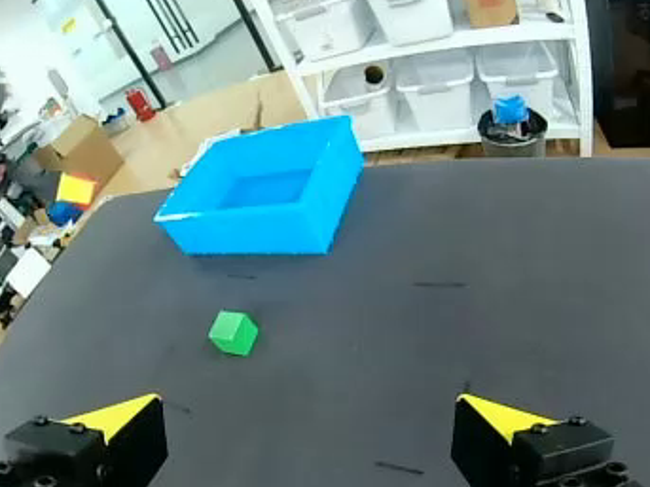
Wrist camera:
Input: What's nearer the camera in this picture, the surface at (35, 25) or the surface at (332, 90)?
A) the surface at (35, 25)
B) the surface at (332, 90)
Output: B)
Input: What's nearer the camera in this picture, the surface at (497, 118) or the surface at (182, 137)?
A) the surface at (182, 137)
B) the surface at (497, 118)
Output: B)
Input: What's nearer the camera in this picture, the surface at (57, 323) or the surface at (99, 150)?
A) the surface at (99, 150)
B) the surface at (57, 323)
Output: B)
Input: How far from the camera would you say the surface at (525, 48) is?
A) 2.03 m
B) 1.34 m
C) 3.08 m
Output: B)
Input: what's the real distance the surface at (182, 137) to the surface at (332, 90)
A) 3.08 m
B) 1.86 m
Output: B)
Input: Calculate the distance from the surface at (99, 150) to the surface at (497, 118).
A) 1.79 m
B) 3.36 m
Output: B)
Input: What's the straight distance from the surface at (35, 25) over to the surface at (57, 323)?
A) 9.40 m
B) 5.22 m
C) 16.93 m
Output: B)
